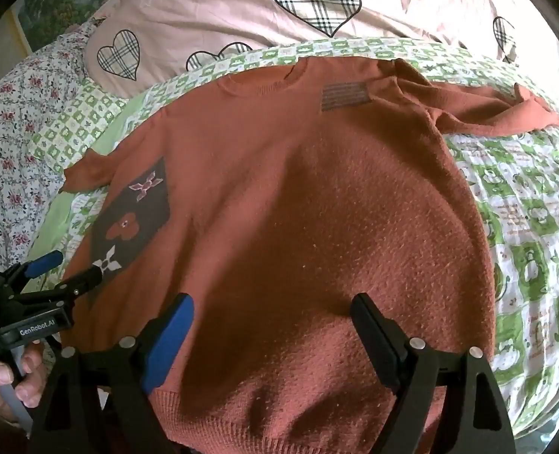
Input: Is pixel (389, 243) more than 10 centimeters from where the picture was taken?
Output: yes
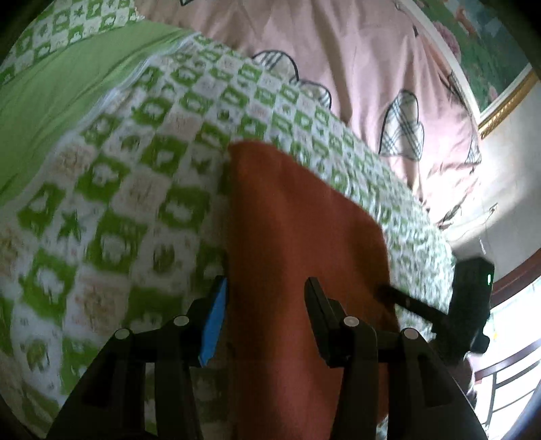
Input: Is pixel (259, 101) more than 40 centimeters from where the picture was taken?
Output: no
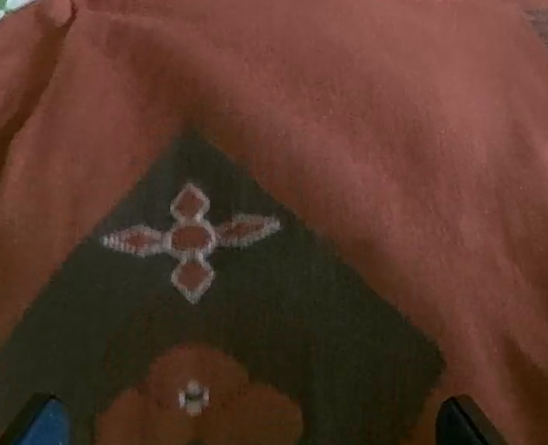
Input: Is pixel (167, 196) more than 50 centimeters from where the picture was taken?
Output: no
